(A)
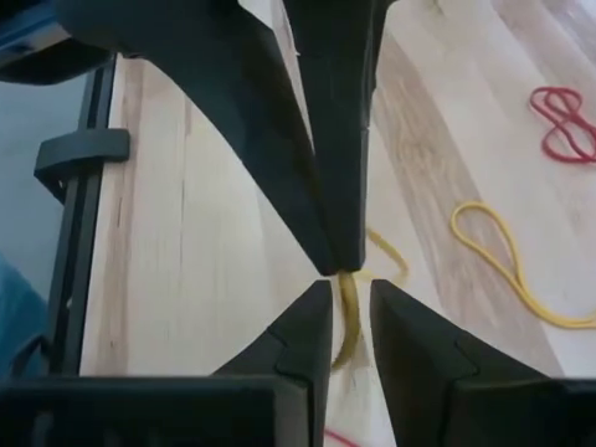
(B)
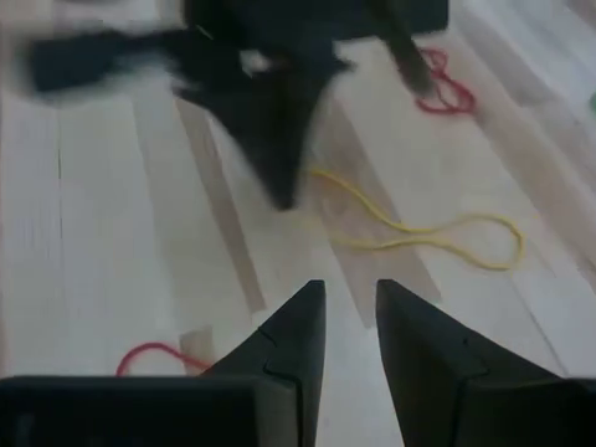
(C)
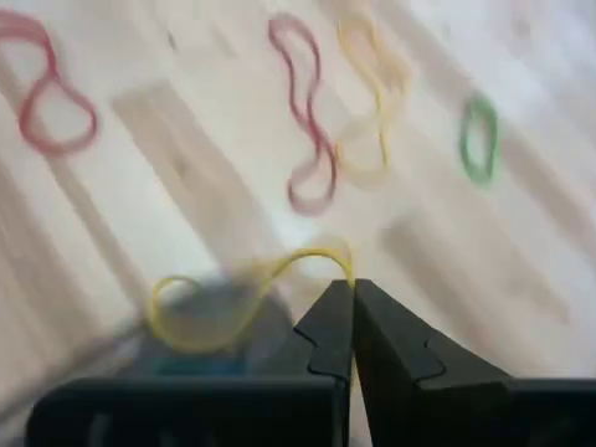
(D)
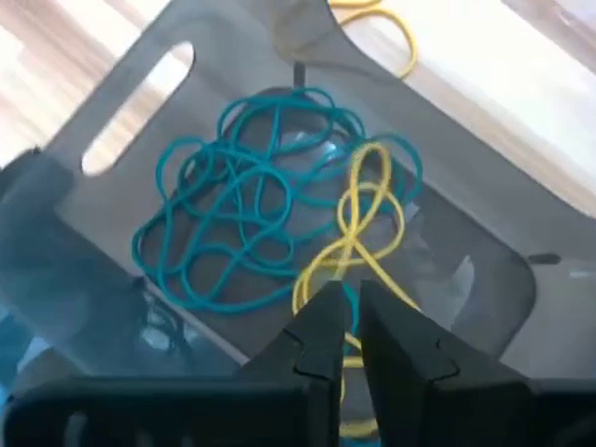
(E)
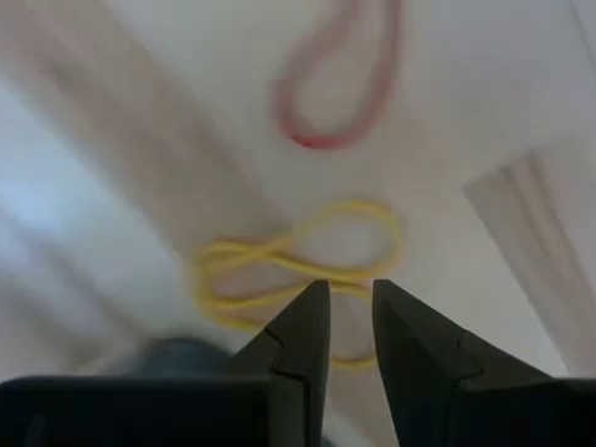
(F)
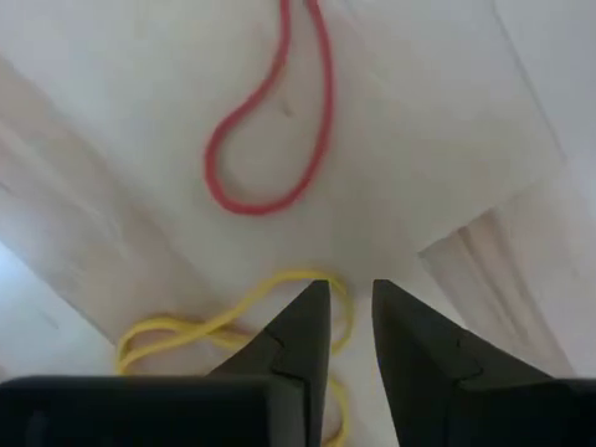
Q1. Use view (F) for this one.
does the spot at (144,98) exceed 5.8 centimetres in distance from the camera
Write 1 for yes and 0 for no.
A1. 1

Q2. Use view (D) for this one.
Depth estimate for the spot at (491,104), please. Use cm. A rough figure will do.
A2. 21 centimetres

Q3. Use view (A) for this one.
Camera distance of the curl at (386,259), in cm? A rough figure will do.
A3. 22 centimetres

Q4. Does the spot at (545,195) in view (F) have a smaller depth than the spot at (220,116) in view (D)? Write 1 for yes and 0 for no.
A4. 1

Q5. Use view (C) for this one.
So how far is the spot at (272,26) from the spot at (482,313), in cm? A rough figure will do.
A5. 24 centimetres

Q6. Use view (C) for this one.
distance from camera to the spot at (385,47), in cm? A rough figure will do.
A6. 32 centimetres

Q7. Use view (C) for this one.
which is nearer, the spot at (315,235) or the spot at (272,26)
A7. the spot at (315,235)

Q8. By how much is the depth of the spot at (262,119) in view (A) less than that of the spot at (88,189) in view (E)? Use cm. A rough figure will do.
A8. 5 centimetres

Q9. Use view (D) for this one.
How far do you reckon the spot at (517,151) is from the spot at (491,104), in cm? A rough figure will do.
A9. 3 centimetres

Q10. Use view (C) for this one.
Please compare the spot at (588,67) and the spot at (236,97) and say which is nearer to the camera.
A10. the spot at (236,97)

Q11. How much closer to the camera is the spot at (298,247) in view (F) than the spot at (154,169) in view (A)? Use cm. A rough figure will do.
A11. 16 centimetres

